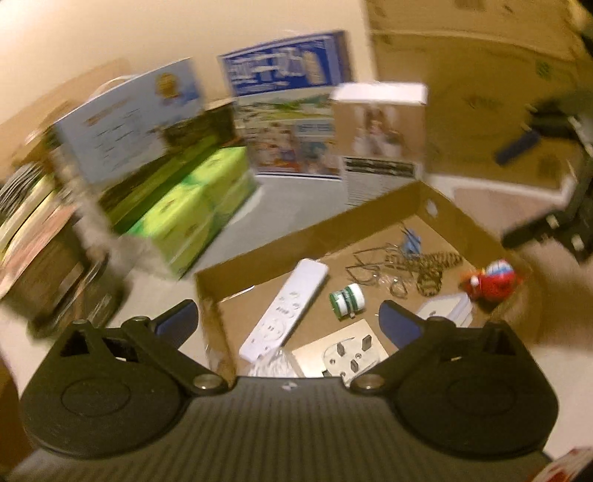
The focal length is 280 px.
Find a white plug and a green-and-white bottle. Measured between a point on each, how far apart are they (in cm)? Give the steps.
White plug: at (348, 357), depth: about 23.7 cm
Green-and-white bottle: at (346, 298), depth: about 29.1 cm
Difference in the image plane: about 4.6 cm
Depth difference = 29.1 - 23.7 = 5.4 cm
Straight-line distance = sqrt(difference in the image plane^2 + depth difference^2) = sqrt(4.6^2 + 5.4^2) = 7.1 cm
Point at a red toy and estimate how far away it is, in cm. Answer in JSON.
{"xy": [489, 280], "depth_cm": 23.4}
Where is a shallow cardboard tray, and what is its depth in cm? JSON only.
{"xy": [259, 256], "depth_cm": 33.9}
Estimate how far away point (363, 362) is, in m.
0.230
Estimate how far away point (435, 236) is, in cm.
36.3
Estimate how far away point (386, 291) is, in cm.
31.7
